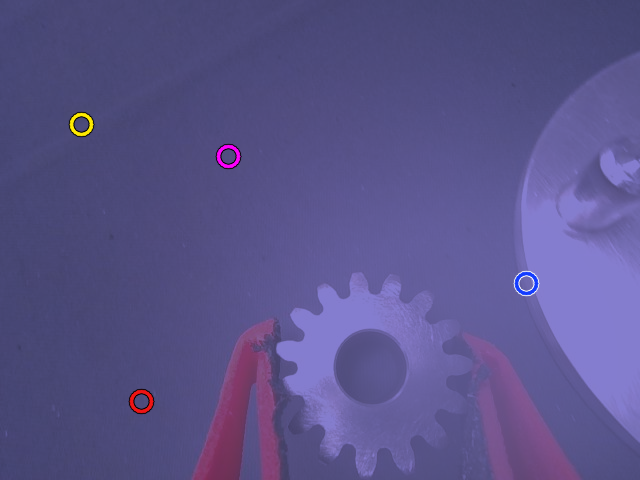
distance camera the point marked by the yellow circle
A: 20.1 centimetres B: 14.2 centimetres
B
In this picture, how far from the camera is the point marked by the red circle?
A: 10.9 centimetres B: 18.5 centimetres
A
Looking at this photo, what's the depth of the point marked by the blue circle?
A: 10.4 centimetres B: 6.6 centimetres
A
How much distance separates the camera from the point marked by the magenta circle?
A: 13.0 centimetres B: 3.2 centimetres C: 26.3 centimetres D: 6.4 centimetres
A
